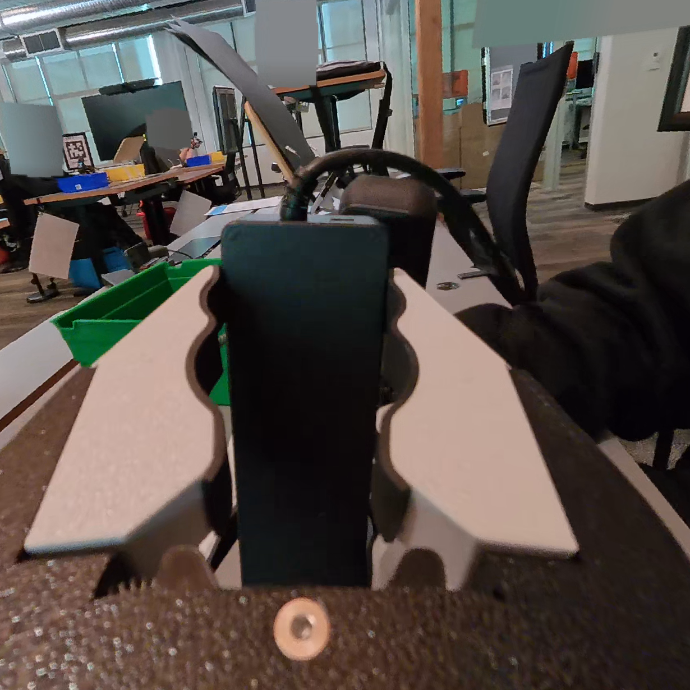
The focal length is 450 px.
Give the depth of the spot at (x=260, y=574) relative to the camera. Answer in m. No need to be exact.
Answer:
0.16
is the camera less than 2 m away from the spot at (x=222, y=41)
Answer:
Yes
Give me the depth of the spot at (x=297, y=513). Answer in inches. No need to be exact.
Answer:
6
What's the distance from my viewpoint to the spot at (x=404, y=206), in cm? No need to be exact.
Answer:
20
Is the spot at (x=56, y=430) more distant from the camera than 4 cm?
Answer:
Yes
